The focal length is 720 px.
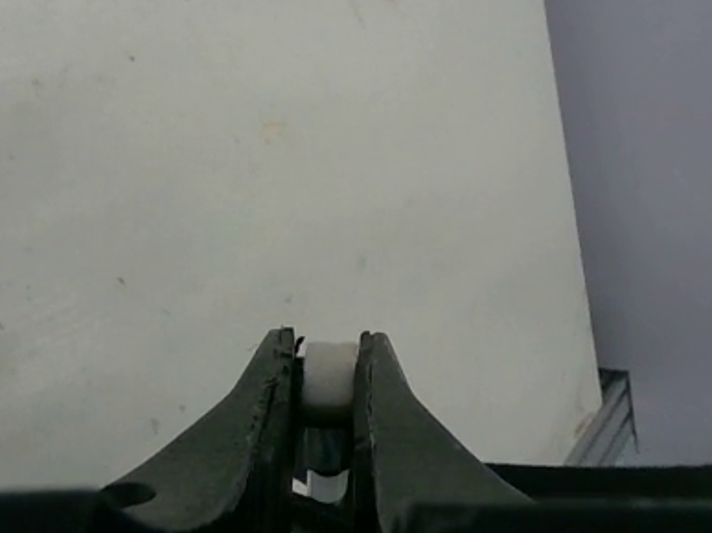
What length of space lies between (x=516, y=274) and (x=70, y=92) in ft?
1.28

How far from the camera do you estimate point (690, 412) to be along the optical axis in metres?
0.73

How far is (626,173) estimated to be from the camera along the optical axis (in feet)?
2.18

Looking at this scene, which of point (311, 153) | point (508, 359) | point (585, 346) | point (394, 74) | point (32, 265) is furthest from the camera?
point (585, 346)

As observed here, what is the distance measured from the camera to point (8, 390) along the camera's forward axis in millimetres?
266

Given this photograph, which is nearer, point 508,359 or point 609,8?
point 508,359

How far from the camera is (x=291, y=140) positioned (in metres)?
0.37

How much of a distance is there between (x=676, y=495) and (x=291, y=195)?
26.4 cm

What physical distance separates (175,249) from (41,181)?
67mm

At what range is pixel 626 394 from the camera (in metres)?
0.77

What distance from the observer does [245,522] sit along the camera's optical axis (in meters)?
0.07

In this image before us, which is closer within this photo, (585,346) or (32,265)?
(32,265)

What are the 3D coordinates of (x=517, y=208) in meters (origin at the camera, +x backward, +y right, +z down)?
(-0.573, 0.130, -0.047)

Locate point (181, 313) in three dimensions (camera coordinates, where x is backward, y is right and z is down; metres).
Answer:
(-0.323, -0.077, 0.020)

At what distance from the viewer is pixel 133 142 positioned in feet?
0.99

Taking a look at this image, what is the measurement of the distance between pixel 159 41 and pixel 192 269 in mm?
101

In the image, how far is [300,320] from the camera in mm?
383

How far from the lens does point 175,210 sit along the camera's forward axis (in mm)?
319

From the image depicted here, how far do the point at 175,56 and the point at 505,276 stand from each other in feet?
1.08

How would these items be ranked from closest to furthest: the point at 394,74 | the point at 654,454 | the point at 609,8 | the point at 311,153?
the point at 311,153 → the point at 394,74 → the point at 609,8 → the point at 654,454

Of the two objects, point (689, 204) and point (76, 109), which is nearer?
point (76, 109)

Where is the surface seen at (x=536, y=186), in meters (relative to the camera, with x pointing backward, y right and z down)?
(-0.599, 0.153, -0.068)

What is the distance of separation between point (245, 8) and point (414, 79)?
0.476ft
